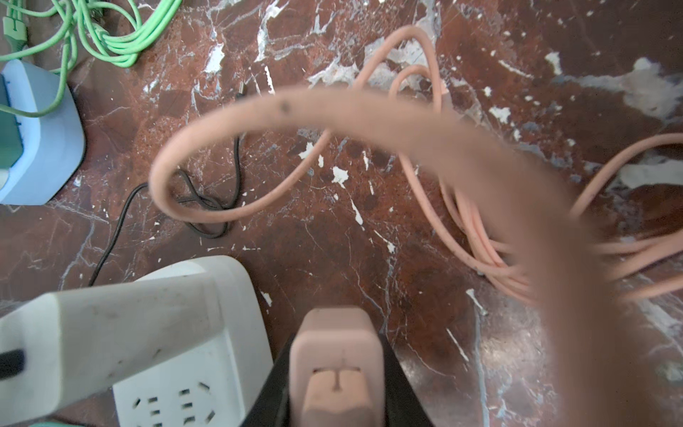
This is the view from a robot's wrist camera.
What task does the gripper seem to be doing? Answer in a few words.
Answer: Plugging into a power strip
Horizontal and vertical move so the jaws point at the white socket at (221, 369)?
Answer: Left: 5.8 cm; down: 3.2 cm
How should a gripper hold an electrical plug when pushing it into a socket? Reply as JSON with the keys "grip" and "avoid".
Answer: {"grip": "hold the plug firmly by its body, with the prongs lined up with the slots", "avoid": "pulling or pushing on the cable, or touching the metal prongs"}
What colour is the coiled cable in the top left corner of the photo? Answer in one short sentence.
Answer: The cable is light green.
What lateral and vertical jog brings the TCP onto the line toward the pink plug at (335, 340)?
Answer: Left: 0.1 cm; up: 3.0 cm
